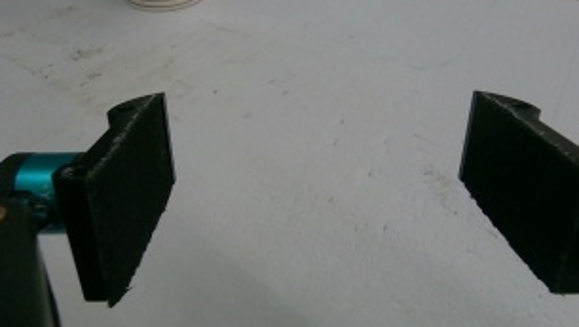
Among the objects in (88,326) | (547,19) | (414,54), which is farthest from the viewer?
(547,19)

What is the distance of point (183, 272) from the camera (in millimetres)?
174

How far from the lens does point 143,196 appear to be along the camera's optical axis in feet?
0.31

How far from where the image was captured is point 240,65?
27.9 centimetres

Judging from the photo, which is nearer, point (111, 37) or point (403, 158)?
point (403, 158)

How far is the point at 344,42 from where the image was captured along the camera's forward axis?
0.997 feet

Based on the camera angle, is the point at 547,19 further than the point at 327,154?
Yes

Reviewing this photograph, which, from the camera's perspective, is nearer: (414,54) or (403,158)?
(403,158)

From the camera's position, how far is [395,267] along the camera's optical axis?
0.588 feet

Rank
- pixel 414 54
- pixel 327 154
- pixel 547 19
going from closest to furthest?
pixel 327 154
pixel 414 54
pixel 547 19

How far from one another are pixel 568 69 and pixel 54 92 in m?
0.35

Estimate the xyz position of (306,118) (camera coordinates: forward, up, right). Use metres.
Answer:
(0.243, 0.027, 0.010)

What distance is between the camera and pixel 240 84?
264 millimetres

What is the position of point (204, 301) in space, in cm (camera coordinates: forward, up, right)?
(16.6, -5.4, -3.4)

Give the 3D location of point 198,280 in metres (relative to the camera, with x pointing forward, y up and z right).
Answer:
(0.172, -0.048, -0.037)

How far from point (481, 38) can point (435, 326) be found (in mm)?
238

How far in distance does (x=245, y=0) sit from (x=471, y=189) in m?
0.29

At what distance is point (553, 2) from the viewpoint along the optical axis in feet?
1.19

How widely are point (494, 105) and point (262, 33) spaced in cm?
23.7

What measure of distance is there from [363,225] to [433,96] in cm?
11.5

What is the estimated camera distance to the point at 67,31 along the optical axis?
11.95 inches

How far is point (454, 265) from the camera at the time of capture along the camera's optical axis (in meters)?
0.18

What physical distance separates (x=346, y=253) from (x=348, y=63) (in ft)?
0.49
